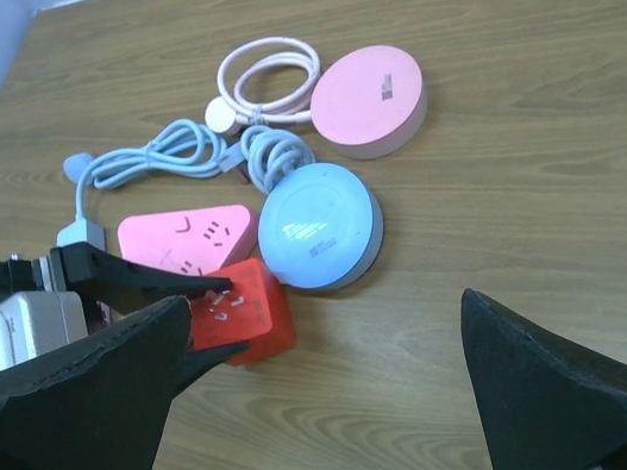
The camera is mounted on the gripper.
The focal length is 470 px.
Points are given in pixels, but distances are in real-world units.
1. How far is the point at (384, 377) from the point at (568, 456)?
roughly 0.268 meters
2. Measure how far the point at (167, 55) and the point at (576, 307) are from each other.
roughly 0.549 meters
3. How far away does the point at (167, 55) sit from the point where this was shot?
roughly 0.609 meters
4. does the camera sit more than 2 meters from the point at (32, 146)
(Y/N)
N
